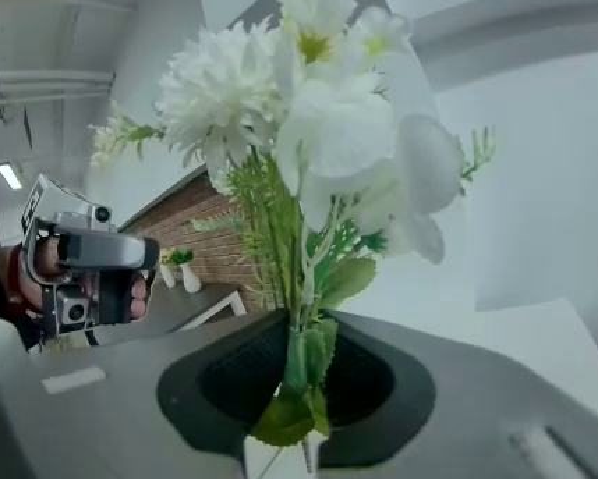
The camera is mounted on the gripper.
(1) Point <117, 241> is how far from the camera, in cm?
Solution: 13.2
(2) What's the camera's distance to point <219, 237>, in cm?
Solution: 105.5
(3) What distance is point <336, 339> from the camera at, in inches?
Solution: 3.4
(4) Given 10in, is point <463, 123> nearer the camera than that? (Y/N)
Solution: N
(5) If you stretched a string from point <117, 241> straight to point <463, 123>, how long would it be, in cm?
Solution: 69.4
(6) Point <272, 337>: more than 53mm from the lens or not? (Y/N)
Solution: Y
